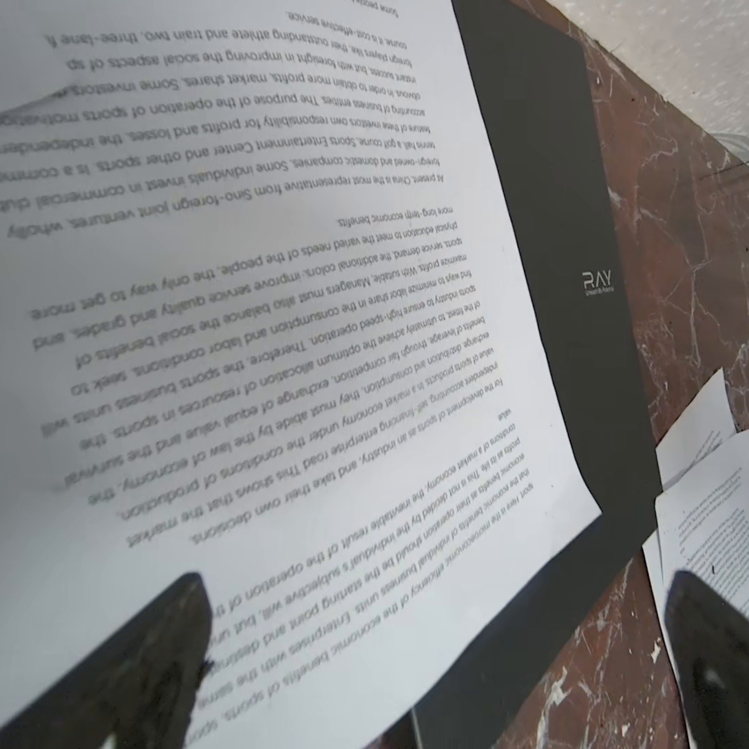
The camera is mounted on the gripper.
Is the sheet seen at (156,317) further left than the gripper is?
Yep
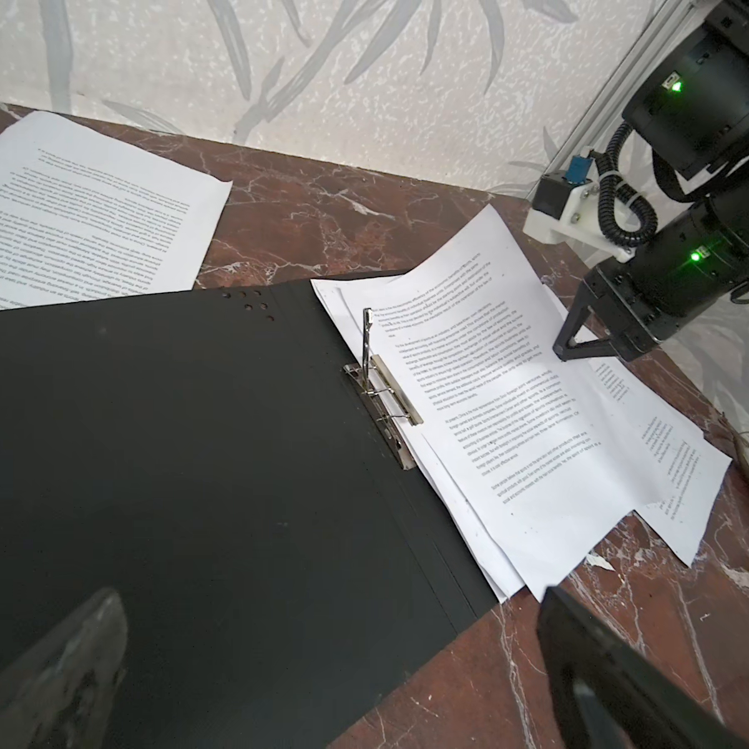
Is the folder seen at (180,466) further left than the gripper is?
Yep
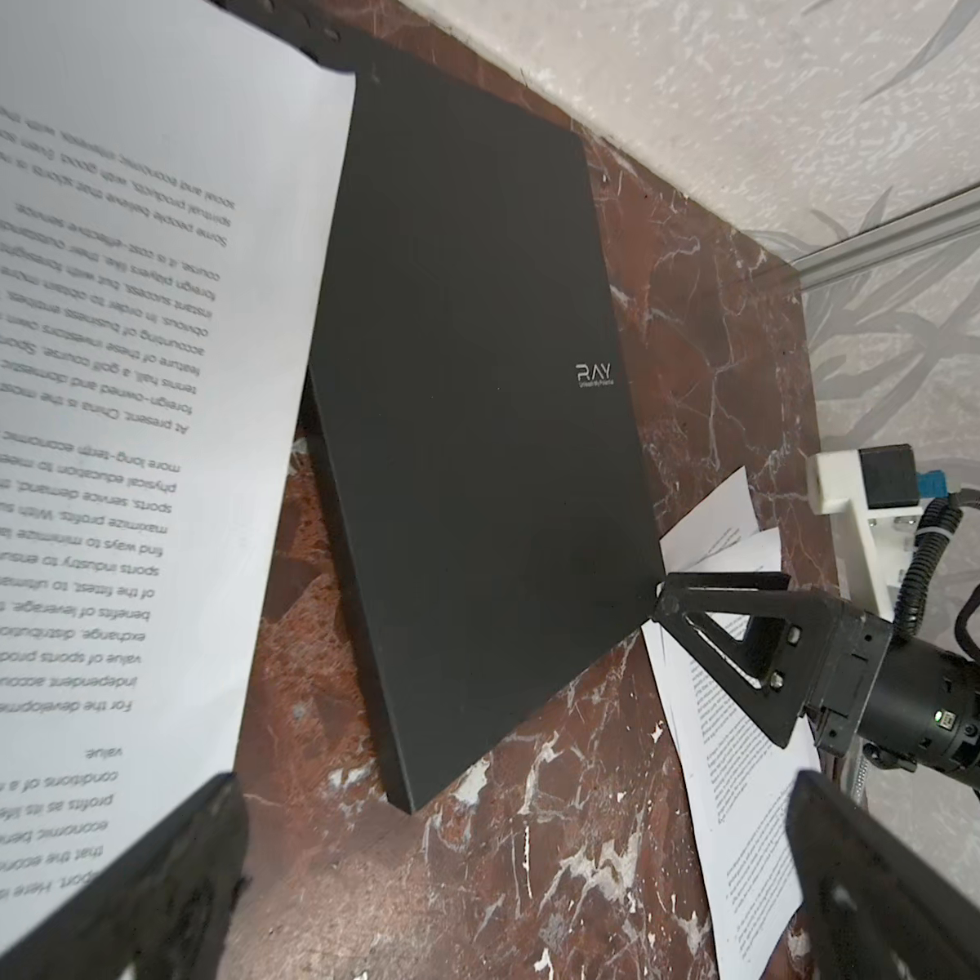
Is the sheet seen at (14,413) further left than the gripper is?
Yep
